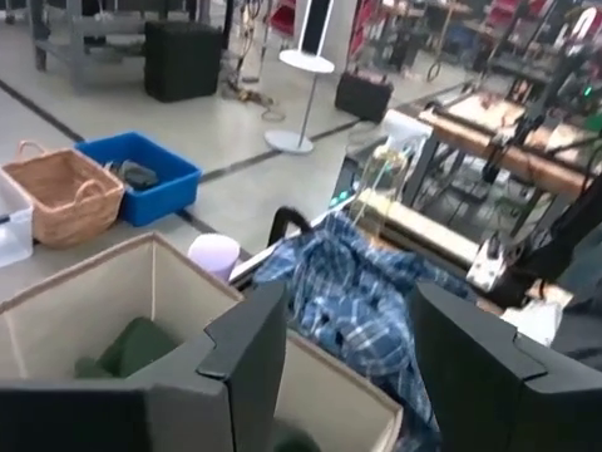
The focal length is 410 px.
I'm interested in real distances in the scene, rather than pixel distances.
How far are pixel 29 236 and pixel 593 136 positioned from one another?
256.1cm

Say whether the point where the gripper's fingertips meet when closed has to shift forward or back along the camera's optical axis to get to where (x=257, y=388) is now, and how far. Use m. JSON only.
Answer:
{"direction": "back", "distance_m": 0.036}

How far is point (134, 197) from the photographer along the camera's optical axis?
6.414 ft

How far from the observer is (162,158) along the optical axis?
2.314 m

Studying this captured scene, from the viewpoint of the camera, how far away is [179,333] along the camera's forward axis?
1.438 feet

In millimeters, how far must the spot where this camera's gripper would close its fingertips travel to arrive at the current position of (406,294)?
537

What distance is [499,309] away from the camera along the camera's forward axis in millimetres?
756

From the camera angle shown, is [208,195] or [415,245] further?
[208,195]

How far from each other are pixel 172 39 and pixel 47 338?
3.497m

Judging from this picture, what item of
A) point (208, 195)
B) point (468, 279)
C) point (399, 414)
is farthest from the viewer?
point (208, 195)

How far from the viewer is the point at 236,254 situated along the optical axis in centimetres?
44.3

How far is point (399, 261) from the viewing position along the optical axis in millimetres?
633

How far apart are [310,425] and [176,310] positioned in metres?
0.180

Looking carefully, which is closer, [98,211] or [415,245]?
[415,245]

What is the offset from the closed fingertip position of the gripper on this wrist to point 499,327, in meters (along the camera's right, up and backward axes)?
(0.023, 0.001, 0.035)

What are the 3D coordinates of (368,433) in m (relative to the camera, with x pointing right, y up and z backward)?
(0.056, -0.173, -0.334)

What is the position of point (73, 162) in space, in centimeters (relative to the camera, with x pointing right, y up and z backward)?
(-111.5, 31.1, -202.6)

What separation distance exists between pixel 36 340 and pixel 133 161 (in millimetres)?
2223

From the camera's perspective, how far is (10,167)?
6.127 feet

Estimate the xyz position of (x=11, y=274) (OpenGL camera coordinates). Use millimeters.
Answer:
(-1163, -195, -1663)

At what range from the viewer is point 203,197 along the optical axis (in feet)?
8.311

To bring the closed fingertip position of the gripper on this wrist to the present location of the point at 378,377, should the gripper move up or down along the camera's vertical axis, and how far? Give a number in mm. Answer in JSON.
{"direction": "down", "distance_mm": 113}

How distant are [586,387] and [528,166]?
6.005 feet

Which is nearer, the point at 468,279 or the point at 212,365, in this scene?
the point at 212,365

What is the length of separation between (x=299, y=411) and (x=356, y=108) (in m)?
4.245

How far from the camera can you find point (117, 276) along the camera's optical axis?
0.400m

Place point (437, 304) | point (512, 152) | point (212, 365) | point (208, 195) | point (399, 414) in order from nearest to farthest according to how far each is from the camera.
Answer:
1. point (212, 365)
2. point (437, 304)
3. point (399, 414)
4. point (512, 152)
5. point (208, 195)
